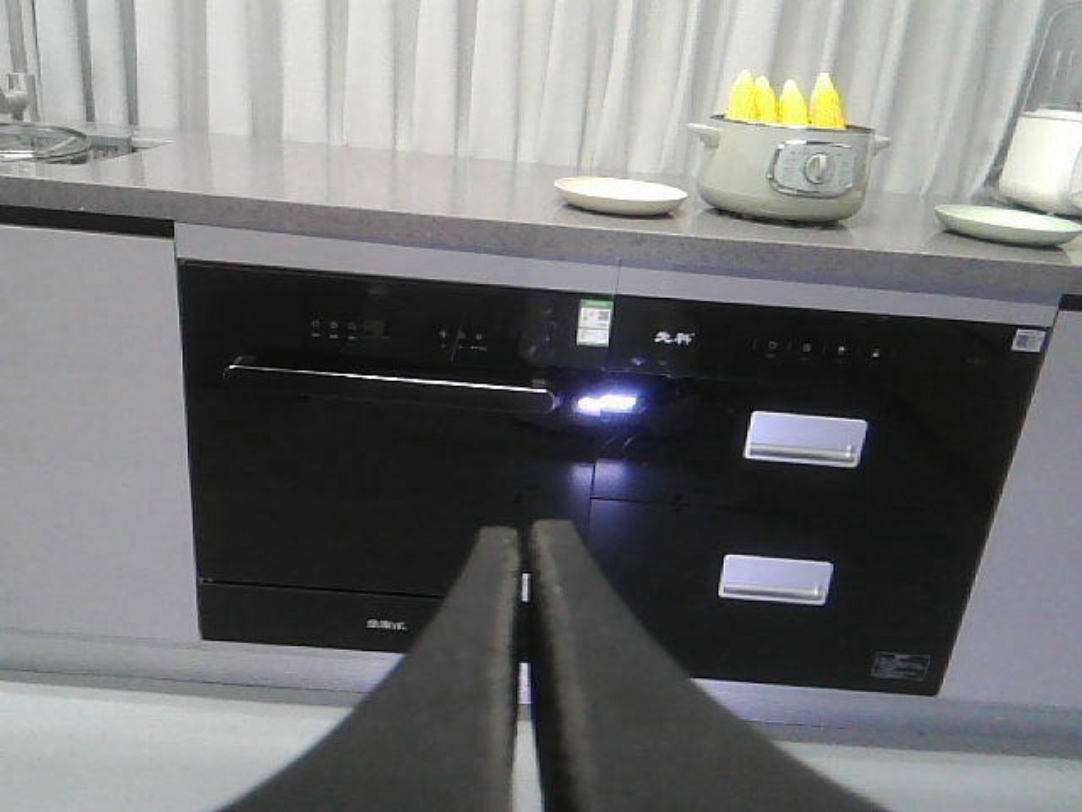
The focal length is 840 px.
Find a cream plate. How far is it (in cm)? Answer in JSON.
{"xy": [644, 202], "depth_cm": 115.2}
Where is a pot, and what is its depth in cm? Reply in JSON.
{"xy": [798, 173], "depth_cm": 114.9}
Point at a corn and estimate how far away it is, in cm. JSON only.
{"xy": [824, 93], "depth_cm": 127.7}
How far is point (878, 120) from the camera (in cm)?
162.4
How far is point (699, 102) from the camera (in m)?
1.640
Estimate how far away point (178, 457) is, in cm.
121.0
